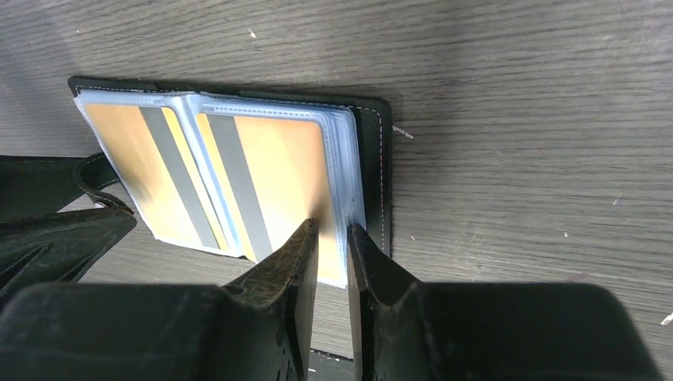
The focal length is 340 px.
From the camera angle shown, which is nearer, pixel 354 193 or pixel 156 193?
pixel 354 193

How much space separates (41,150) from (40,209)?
0.186 ft

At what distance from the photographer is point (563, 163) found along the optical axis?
0.108 meters

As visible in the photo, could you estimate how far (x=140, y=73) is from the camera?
0.484 ft

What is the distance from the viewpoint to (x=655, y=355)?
0.465 feet

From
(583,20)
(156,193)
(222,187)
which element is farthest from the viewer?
(156,193)

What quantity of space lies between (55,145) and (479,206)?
24.2cm

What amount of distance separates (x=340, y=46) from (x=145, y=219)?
0.162 m

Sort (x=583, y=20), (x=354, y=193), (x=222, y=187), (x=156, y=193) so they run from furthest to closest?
(x=156, y=193)
(x=222, y=187)
(x=354, y=193)
(x=583, y=20)

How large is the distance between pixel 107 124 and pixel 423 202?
0.497 ft

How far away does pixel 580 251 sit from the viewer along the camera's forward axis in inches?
4.91

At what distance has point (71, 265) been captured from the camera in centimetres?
16.6

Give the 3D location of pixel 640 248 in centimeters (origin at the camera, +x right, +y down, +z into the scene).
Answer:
(10.3, 1.9, 11.6)

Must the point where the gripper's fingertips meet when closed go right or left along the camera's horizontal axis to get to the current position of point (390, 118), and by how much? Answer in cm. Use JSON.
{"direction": "right", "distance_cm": 2.1}

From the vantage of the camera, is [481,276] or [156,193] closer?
[481,276]

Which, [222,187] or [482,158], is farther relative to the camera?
[222,187]

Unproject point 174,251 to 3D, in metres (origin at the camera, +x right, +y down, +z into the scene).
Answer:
(-0.113, 0.041, 0.235)

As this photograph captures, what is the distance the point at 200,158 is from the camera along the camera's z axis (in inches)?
6.11

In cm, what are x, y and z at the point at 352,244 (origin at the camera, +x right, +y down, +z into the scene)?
(0.5, 1.8, 12.0)

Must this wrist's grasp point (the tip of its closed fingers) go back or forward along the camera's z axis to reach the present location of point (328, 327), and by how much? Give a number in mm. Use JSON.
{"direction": "forward", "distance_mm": 75}

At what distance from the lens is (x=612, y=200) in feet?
0.359

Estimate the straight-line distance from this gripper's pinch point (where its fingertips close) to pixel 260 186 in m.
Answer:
0.037

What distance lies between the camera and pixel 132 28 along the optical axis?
0.443ft

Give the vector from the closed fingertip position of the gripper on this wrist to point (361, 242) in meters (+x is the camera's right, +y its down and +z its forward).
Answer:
(0.011, 0.000, -0.033)

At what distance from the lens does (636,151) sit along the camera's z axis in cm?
9.9

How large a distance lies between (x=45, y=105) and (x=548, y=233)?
0.832 ft

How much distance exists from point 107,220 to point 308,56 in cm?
12.8
